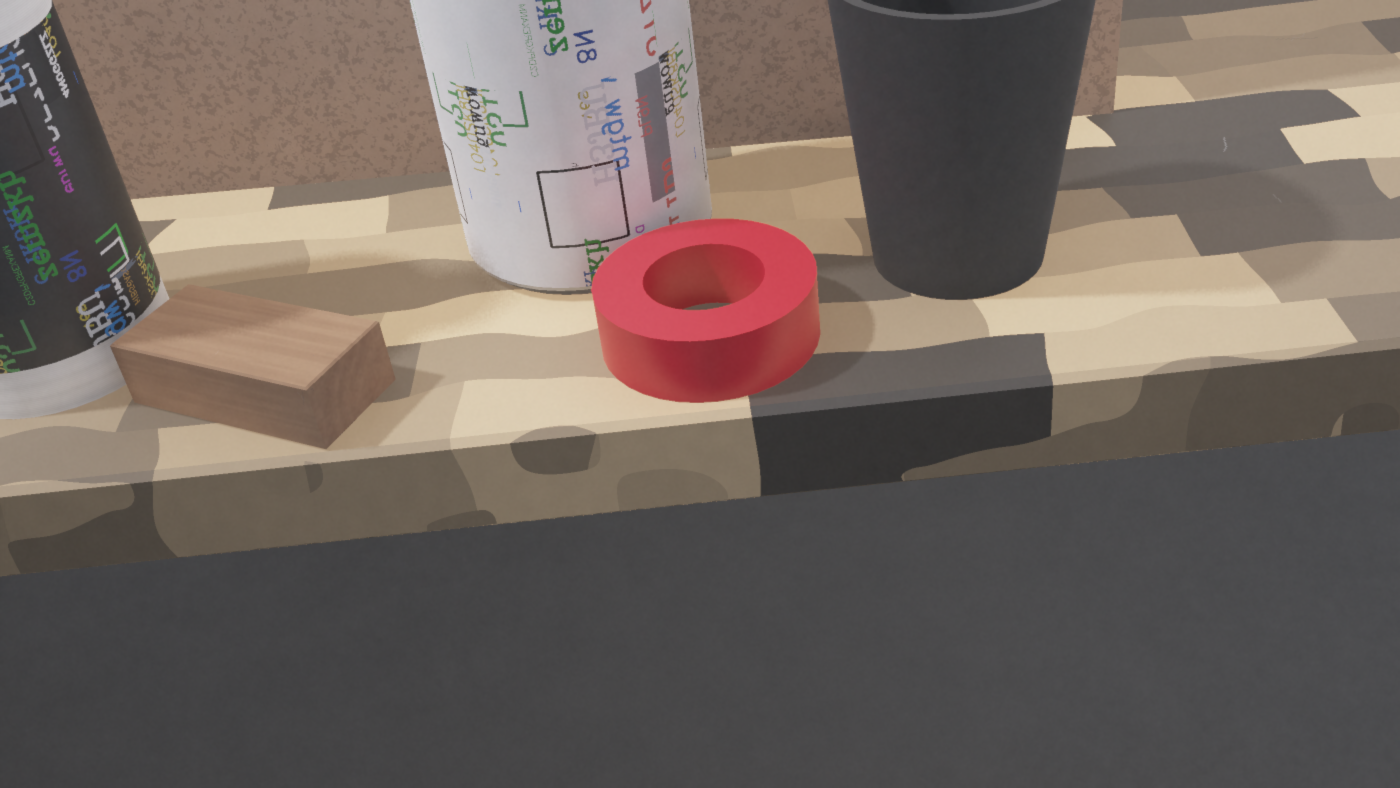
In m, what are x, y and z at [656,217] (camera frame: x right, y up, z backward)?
(-0.012, 0.049, -0.387)

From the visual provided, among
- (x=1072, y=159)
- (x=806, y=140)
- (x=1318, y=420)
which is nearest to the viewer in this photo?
(x=1318, y=420)

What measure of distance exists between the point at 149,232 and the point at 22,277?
10.3 cm

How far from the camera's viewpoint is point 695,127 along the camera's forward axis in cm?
39.2

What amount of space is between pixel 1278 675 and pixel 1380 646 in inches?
3.40

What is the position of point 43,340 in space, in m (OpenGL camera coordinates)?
(-0.171, 0.014, -0.365)

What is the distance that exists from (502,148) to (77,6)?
165 millimetres

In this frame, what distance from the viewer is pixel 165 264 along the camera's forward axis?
43.7 cm

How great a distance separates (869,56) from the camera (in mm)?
337

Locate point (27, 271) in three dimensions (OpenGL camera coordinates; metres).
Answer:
(-0.170, 0.031, -0.354)

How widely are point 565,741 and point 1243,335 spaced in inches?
32.19

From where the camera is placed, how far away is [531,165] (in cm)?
37.0

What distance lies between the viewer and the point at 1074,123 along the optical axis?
1.474ft

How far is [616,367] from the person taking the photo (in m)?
0.360

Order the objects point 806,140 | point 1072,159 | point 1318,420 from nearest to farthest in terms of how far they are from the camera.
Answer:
point 1318,420
point 1072,159
point 806,140

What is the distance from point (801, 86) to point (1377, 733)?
0.801 m

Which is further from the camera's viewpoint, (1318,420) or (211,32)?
(211,32)

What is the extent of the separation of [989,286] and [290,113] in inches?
9.22

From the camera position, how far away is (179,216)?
46.1cm

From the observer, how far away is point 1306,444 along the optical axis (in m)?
1.264

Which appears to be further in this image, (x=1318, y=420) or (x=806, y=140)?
(x=806, y=140)

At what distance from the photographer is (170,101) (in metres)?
0.453

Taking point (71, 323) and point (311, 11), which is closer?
point (71, 323)
